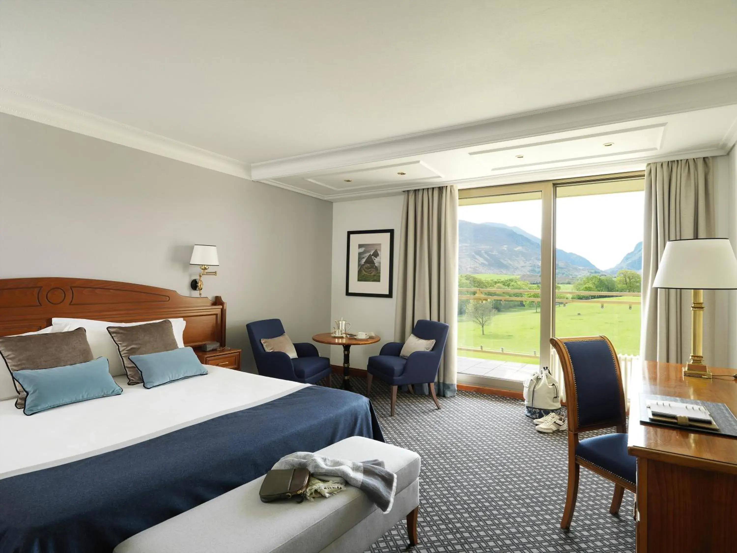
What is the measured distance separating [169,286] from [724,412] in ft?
13.5

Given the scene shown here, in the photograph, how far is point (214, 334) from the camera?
4363 millimetres

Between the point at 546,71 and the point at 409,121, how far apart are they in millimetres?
1130

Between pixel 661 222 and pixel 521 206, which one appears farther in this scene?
pixel 521 206

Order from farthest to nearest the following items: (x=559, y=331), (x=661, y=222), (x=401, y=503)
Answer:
(x=559, y=331)
(x=661, y=222)
(x=401, y=503)

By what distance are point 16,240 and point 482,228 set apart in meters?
4.56

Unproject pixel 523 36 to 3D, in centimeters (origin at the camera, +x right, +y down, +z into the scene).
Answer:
(81, -125, 221)

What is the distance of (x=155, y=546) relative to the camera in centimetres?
142

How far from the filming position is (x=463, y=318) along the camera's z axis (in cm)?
532

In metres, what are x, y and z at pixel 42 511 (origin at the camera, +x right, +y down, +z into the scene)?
(-1.12, 0.80, 1.45)

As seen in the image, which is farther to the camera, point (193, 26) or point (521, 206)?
point (521, 206)

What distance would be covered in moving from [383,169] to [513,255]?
1.90 metres

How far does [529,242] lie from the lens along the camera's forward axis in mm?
4926

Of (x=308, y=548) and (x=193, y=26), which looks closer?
(x=308, y=548)

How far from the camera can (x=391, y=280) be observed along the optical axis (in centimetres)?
564

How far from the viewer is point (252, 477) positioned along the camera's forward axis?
2.03 m

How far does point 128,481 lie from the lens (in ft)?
5.43

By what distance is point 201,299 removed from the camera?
4250 millimetres

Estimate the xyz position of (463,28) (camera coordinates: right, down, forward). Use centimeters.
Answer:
(48, -126, 215)

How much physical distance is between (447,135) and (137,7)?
7.93ft

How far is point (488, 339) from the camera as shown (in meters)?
5.19

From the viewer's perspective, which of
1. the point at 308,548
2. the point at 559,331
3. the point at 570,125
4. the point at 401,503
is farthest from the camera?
the point at 559,331

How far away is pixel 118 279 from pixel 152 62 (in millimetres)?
1938
